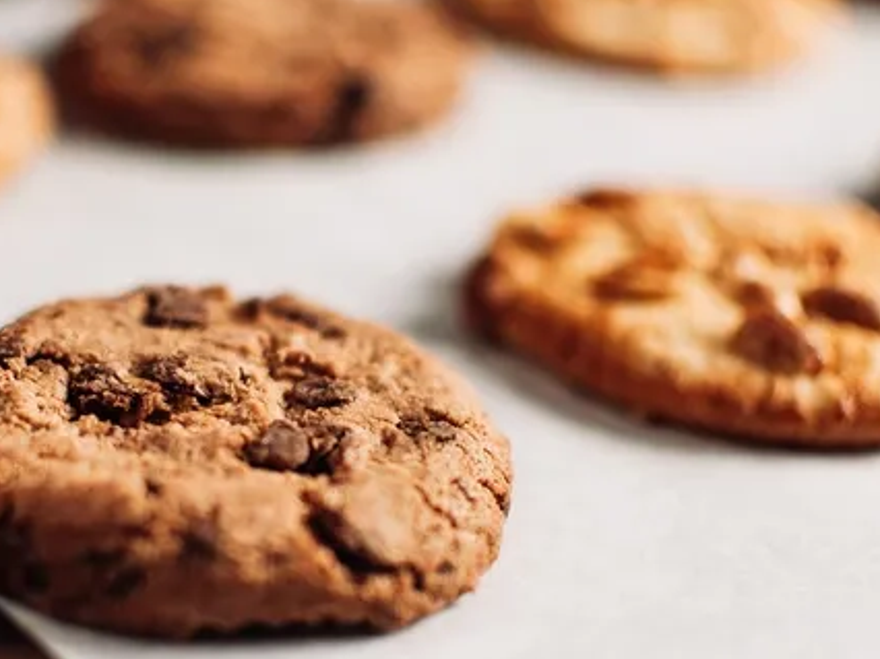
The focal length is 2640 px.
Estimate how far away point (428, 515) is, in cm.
30.3
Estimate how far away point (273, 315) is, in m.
0.34
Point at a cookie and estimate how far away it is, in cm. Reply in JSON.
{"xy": [207, 465], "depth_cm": 30.5}
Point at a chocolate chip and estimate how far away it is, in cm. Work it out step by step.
Position in the image: (775, 343)
Edge pixels: (740, 325), (823, 366)
Size in pixels = sqrt((823 - 740)^2 + (366 - 325)^2) = 93 px
Actual size ≈ 1.2 cm
Distance = focal length * actual size / size in pixels = 2640 * 1.2 / 93 = 34.1 cm
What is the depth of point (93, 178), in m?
0.40
